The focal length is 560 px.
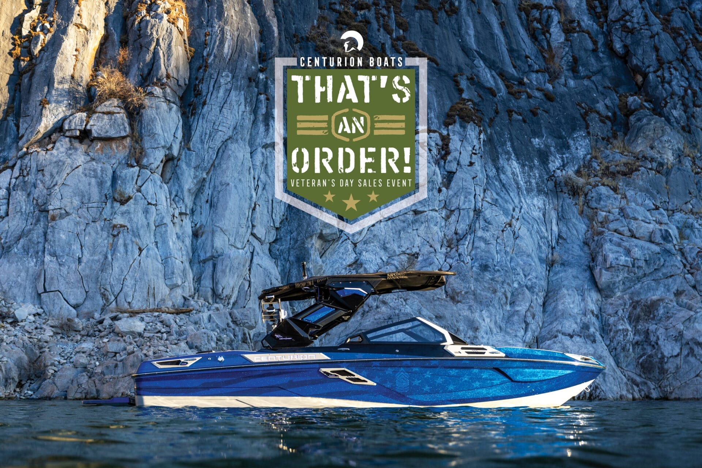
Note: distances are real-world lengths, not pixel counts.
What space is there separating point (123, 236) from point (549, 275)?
16083 mm

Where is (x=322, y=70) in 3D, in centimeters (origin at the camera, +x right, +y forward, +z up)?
(-133, 2608, 758)

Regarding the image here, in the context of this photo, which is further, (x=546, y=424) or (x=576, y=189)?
(x=576, y=189)

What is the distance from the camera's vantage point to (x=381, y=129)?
24.5m

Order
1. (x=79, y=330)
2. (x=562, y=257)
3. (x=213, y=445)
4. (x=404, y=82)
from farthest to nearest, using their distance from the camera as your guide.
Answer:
(x=404, y=82) > (x=562, y=257) > (x=79, y=330) > (x=213, y=445)

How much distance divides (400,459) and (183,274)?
1636cm

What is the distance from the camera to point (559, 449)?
5.71m

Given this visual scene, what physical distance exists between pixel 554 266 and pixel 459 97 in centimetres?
1011

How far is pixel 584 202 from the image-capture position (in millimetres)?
24375

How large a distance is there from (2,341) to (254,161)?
1116 cm

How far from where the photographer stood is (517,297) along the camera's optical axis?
21062 mm

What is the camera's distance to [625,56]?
30.4 metres

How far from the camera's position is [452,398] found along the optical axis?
10.2 metres

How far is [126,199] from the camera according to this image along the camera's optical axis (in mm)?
20203

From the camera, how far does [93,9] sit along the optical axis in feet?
78.7

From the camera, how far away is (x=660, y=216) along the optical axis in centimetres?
2314

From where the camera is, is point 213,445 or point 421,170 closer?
point 213,445

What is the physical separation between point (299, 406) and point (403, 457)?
5.25 metres

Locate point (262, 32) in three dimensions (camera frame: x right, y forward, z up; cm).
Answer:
(-415, 2644, 944)

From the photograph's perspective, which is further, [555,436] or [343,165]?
[343,165]

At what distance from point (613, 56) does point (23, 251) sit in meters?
29.7

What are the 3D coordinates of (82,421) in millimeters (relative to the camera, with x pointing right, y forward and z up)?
(-3860, 8125, -2692)

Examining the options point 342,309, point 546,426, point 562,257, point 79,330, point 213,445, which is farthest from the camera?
point 562,257
